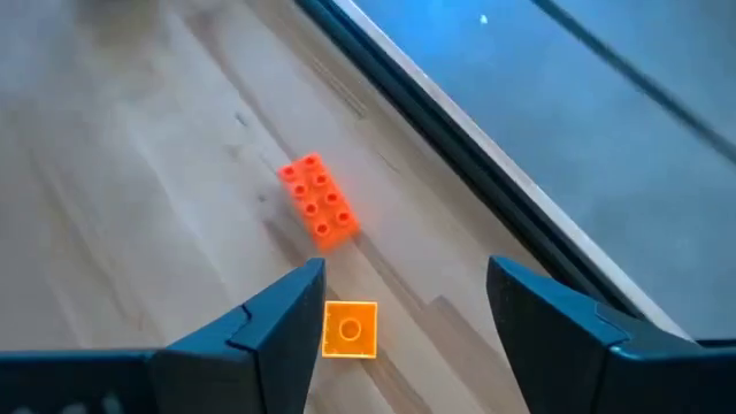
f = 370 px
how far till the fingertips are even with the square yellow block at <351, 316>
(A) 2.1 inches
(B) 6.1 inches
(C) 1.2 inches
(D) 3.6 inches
D
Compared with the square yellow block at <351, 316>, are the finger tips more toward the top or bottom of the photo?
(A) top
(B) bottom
A
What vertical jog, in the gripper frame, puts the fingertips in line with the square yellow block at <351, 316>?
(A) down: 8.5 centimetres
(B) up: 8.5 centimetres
A
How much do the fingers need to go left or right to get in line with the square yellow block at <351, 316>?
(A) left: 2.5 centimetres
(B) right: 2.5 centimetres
A
